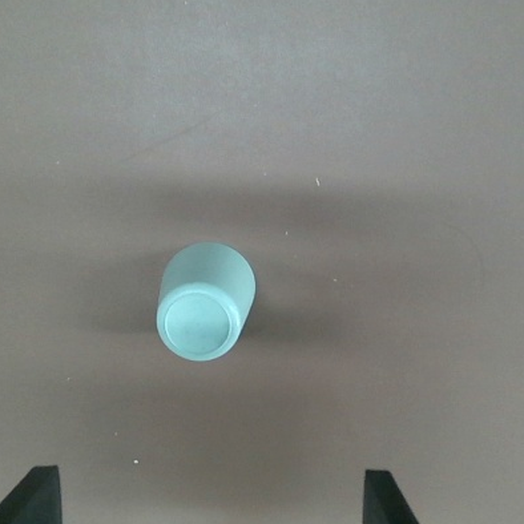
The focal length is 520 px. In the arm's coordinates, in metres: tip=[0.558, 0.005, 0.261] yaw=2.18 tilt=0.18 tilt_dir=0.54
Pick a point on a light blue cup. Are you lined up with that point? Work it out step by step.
Light blue cup: at (209, 279)
Spot straight below the gripper: (235, 307)
Error right in the picture ~ -0.017 m
Error up in the picture ~ 0.016 m
Picture right, in the arm's axes = (cos(yaw), sin(yaw)) = (cos(2.18), sin(2.18)) = (-0.572, 0.820)
Picture up, in the arm's axes = (-sin(yaw), cos(yaw)) = (-0.820, -0.572)
Move = error right * picture right + error up * picture up = -0.017 * (-0.572, 0.820) + 0.016 * (-0.820, -0.572) = (-0.003, -0.023) m
Target = tip + move = (0.558, 0.005) + (-0.003, -0.023) = (0.555, -0.018) m
Distance to move = sqrt((-0.003)**2 + (-0.023)**2) = 0.023 m
Lined up (within 0.02 m)? 0.023 >= 0.02, so no
